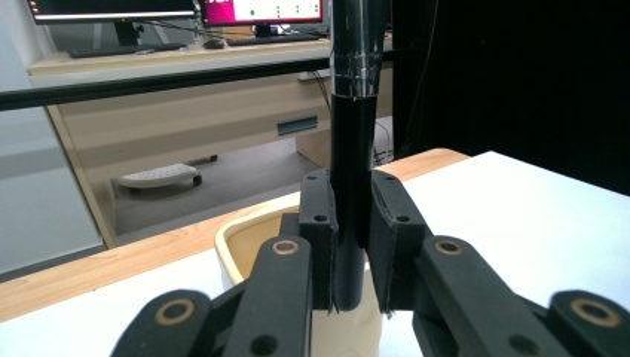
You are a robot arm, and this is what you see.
Query: The surface at x=424, y=109: how much farther than the surface at x=54, y=174? A rough figure will do. Write numbers in words.
Result: Thirty-two centimetres
Query: For this image, determine the depth of the surface at x=413, y=139. A rough figure will do. Write numbers in words.
Result: One hundred fifty-two centimetres
Query: Which is nearer in depth, the surface at x=326, y=249 or the surface at x=98, y=170?
Result: The surface at x=326, y=249
Query: Is the surface at x=217, y=226 farther from the camera than the surface at x=183, y=119, or is it the other way around?
Result: The surface at x=183, y=119
Query: how far is the surface at x=326, y=249 from the surface at x=217, y=226 in real life
A rough figure will do. Write numbers in words.
Result: Thirty-seven centimetres
